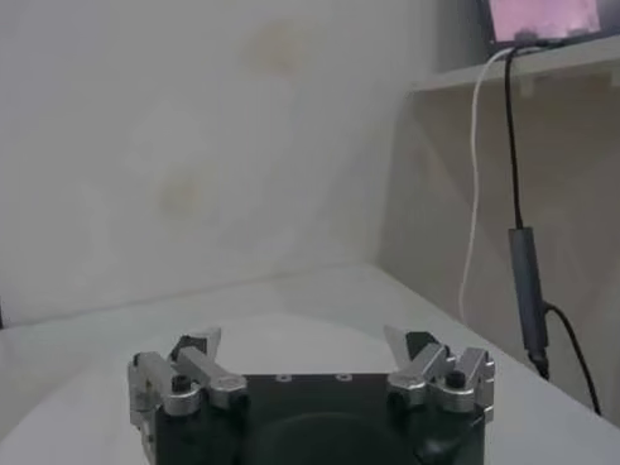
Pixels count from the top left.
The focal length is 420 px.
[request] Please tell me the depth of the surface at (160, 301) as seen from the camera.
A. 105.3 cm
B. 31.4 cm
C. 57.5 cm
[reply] C.
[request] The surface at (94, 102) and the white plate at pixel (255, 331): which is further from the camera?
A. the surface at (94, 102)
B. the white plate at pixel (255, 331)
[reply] A.
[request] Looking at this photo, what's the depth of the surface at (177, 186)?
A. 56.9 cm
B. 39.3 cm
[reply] A.
